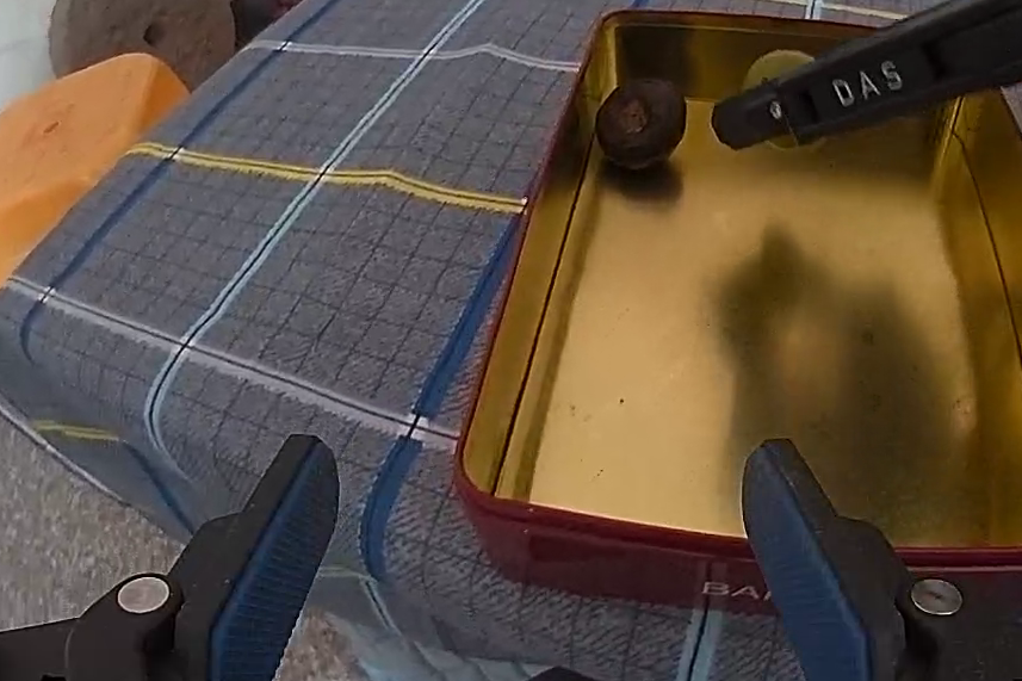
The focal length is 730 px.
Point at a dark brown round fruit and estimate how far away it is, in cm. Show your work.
Position in the image: (638, 124)
Edge pixels: (640, 78), (640, 171)
Size in pixels = 171 − 78 = 93 px
Real size ≈ 3.9 cm
Distance from the camera = focal length × real size / size in pixels = 730 × 3.9 / 93 = 30.6 cm
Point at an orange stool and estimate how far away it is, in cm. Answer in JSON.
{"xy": [57, 163], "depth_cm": 68.4}
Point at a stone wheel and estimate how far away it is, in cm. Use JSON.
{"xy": [141, 26], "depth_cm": 138.6}
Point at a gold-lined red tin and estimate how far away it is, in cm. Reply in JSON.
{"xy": [988, 509], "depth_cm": 18.6}
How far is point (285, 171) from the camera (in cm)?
34.2
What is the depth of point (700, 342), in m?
0.246
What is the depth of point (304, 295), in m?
0.278
